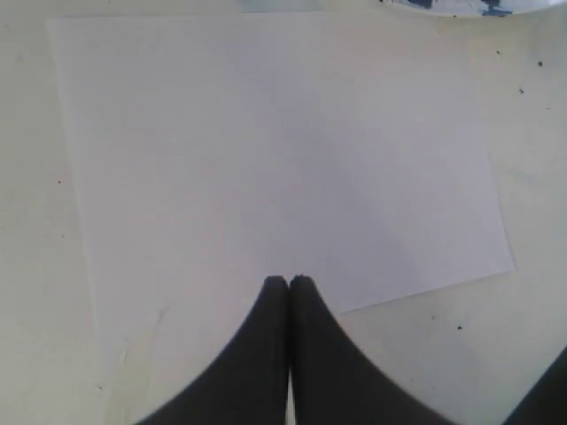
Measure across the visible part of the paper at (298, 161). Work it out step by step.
Actual size ≈ 29.4 cm
Edge pixels: (78, 196), (483, 132)
Size in pixels = √((483 - 78)² + (196 - 132)²) = 410 px
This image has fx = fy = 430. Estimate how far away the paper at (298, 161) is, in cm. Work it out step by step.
Depth = focal length · actual size / size in pixels = 430 · 29.4 / 410 = 30.8 cm
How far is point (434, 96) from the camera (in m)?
0.337
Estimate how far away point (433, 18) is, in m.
0.348
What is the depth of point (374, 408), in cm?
6.2
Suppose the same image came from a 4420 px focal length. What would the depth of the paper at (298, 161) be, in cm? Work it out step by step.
Depth = focal length · actual size / size in pixels = 4420 · 29.4 / 410 = 316.9 cm
